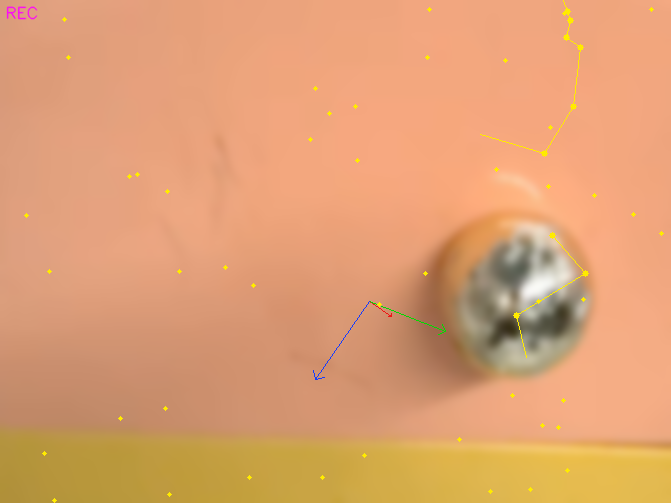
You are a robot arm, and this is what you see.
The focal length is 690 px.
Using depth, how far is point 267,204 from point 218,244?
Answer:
Close to 0.4 inches.
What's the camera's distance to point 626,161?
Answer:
About 3.6 inches.
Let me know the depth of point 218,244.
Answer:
Roughly 4.0 inches from the viewpoint.
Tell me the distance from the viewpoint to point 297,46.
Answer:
About 3.6 inches from the camera.
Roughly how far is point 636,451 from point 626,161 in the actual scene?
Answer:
That's roughly 2.1 inches.
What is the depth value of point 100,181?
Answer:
I'd say 3.9 inches.
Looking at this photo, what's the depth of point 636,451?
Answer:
The camera is 4.5 inches from point 636,451.
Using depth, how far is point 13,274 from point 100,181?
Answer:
0.8 inches
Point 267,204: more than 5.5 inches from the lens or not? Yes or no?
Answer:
no
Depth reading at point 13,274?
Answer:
Around 4.2 inches.
